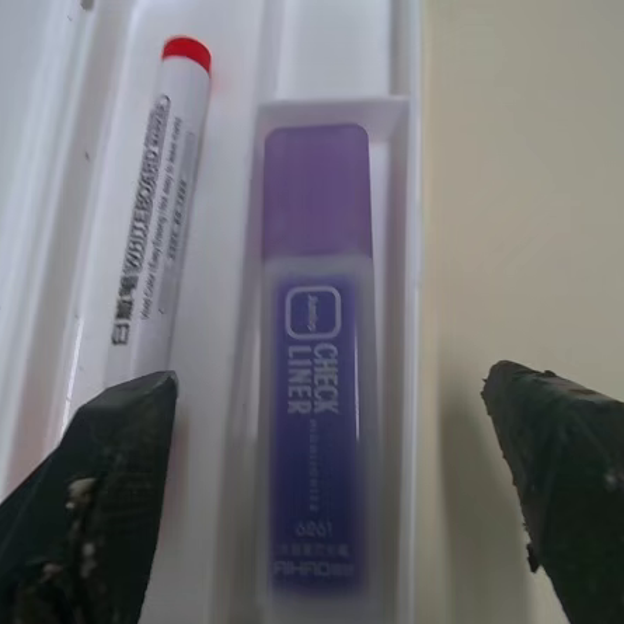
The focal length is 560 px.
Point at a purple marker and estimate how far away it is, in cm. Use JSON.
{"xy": [320, 568], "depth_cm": 10.2}
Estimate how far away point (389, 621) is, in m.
0.113
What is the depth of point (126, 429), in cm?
7.8
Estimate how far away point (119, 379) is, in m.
0.130
